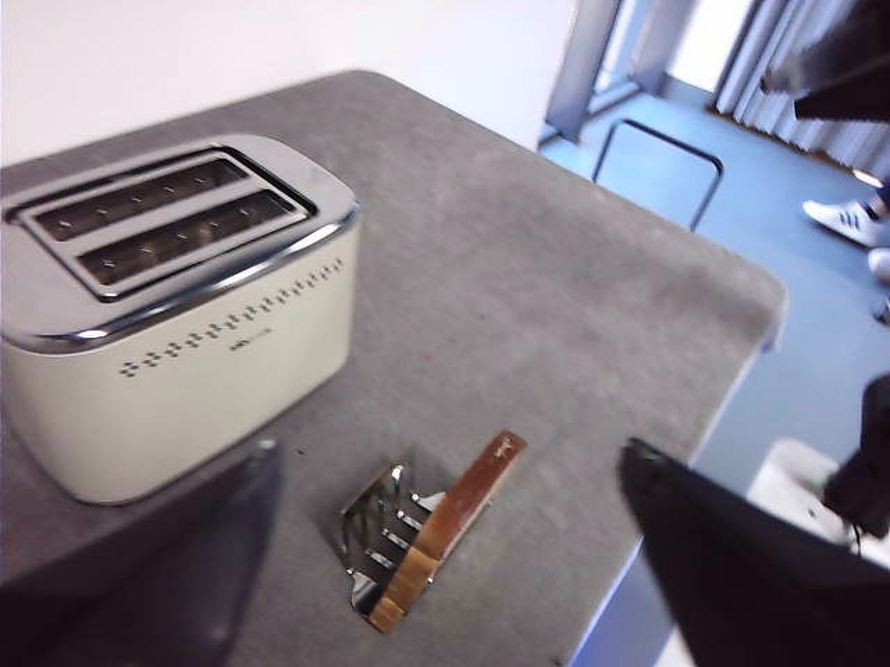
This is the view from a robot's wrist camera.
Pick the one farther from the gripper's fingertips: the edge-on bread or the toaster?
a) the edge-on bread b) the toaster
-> b
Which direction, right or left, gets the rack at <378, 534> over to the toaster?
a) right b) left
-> b
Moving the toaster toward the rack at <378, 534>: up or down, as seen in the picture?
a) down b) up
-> a
